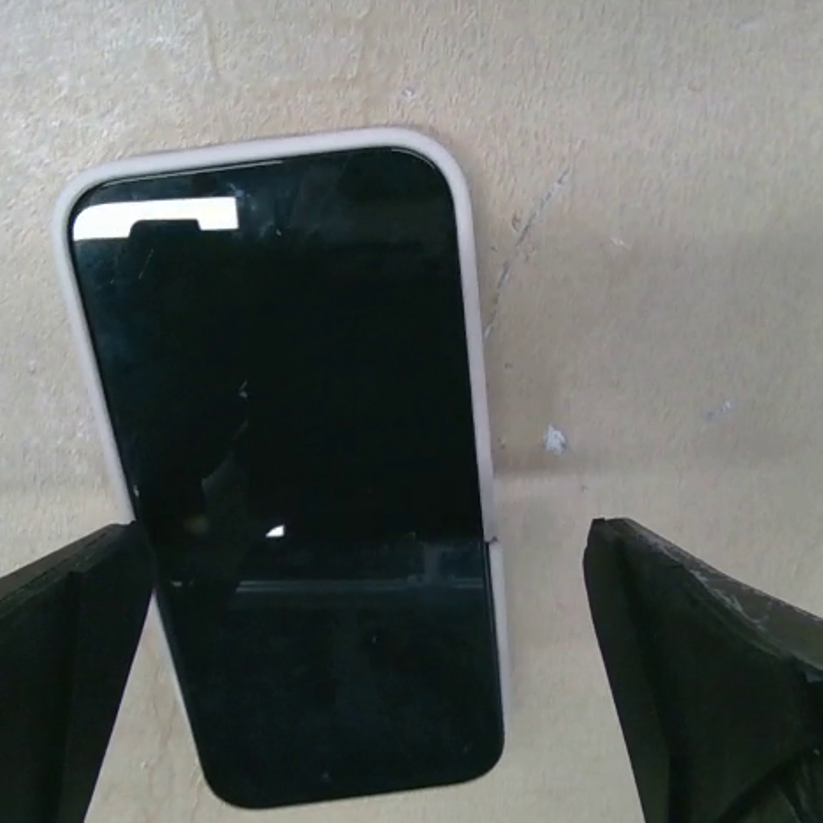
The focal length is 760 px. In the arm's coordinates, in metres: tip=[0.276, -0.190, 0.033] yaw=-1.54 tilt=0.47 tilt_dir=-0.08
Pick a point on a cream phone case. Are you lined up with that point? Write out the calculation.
Cream phone case: pixel (472, 331)
Where the gripper would land: (370, 518)
Error right in the image ≈ 0.019 m
Error up in the image ≈ 0.038 m
Image right, in the arm's axes = (cos(yaw), sin(yaw)) = (cos(-1.54), sin(-1.54)) = (0.031, -1.000)
Image up, in the arm's axes = (-sin(yaw), cos(yaw)) = (1.000, 0.031)
Move = error right · image right + error up · image up = 0.019 · (0.031, -1.000) + 0.038 · (1.000, 0.031) = (0.039, -0.018) m
Target = tip + move = (0.276, -0.190) + (0.039, -0.018) = (0.315, -0.208) m
Length of the move = √(0.039² + (-0.018)²) = 0.043 m
Lined up (within 0.02 m)? 0.043 ≥ 0.02, so no
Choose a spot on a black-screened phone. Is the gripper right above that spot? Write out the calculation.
Black-screened phone: pixel (289, 421)
Where the gripper would land: (370, 518)
Error right in the image ≈ -0.015 m
Error up in the image ≈ 0.021 m
Image right, in the arm's axes = (cos(yaw), sin(yaw)) = (cos(-1.54), sin(-1.54)) = (0.031, -1.000)
Image up, in the arm's axes = (-sin(yaw), cos(yaw)) = (1.000, 0.031)
Move = error right · image right + error up · image up = -0.015 · (0.031, -1.000) + 0.021 · (1.000, 0.031) = (0.021, 0.016) m
Target = tip + move = (0.276, -0.190) + (0.021, 0.016) = (0.297, -0.174) m
Length of the move = √(0.021² + 0.016²) = 0.026 m
Lined up (within 0.02 m)? 0.026 ≥ 0.02, so no
